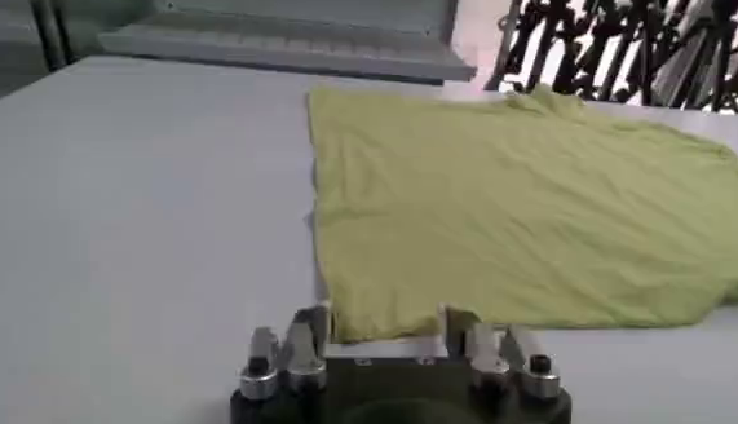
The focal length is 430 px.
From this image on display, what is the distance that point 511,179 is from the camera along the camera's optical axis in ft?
1.328

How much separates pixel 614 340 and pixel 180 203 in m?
0.291

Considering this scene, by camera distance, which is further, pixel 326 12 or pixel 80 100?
pixel 326 12

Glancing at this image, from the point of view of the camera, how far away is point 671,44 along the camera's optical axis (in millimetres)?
1392

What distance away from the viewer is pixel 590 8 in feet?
3.443

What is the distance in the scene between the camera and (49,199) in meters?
0.286

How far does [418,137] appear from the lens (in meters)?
0.463

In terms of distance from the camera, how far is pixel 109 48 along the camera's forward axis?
38.14 inches

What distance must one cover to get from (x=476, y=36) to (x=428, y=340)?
4.549 ft

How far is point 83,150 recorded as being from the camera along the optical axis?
0.351m

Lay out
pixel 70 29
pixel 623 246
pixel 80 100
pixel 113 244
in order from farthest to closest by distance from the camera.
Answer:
1. pixel 70 29
2. pixel 80 100
3. pixel 623 246
4. pixel 113 244

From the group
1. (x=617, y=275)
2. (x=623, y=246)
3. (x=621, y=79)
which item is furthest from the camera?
(x=621, y=79)

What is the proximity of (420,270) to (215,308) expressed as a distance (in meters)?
0.124

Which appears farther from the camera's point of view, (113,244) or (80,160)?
(80,160)

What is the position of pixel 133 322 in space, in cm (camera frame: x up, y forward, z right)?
(-5.5, 20.7, -11.7)

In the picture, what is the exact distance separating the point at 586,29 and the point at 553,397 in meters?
1.193

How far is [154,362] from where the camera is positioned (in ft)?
0.621

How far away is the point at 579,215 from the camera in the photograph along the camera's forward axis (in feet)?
1.175

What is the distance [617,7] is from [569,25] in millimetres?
158

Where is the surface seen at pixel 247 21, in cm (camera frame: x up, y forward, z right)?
(55.3, 123.1, -35.4)

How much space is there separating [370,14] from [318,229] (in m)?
1.208

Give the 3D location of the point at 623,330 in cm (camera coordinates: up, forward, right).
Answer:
(-6.9, 25.0, 14.8)

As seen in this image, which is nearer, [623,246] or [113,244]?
[113,244]
